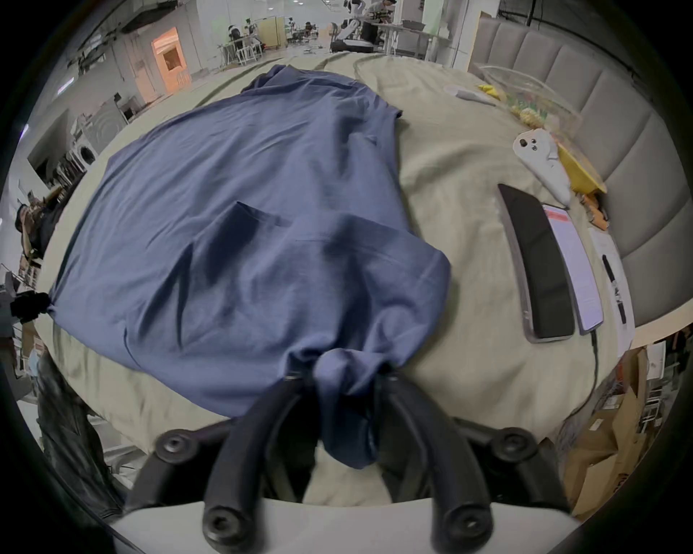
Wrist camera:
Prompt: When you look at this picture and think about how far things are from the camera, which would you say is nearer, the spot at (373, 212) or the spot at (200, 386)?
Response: The spot at (200, 386).

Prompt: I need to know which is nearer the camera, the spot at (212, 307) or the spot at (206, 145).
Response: The spot at (212, 307).

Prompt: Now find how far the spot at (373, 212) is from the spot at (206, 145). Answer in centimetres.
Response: About 25.3 cm.

